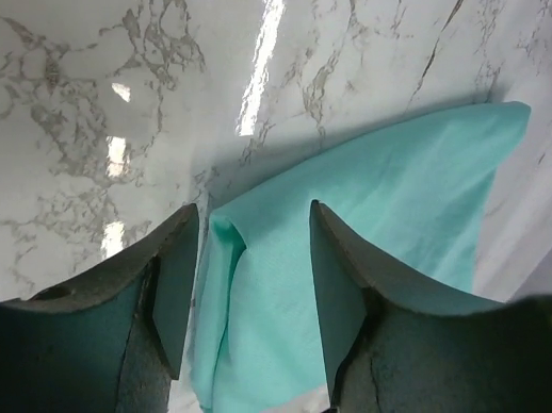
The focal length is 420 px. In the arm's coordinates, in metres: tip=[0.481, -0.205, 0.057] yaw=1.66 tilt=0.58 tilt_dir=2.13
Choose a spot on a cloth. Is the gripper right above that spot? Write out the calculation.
Cloth: pixel (410, 183)
Spot straight below the gripper: (203, 153)
Error right in the image ≈ 0.115 m
Error up in the image ≈ -0.049 m
Image right, in the arm's axes = (cos(yaw), sin(yaw)) = (cos(1.66), sin(1.66)) = (-0.089, 0.996)
Image up, in the arm's axes = (-sin(yaw), cos(yaw)) = (-0.996, -0.089)
Move = error right * image right + error up * image up = 0.115 * (-0.089, 0.996) + (-0.049) * (-0.996, -0.089) = (0.039, 0.119) m
Goal = tip + move = (0.481, -0.205) + (0.039, 0.119) = (0.520, -0.086) m
Distance to move = sqrt(0.039^2 + 0.119^2) = 0.125 m
Lined up (within 0.02 m)? 0.125 >= 0.02, so no
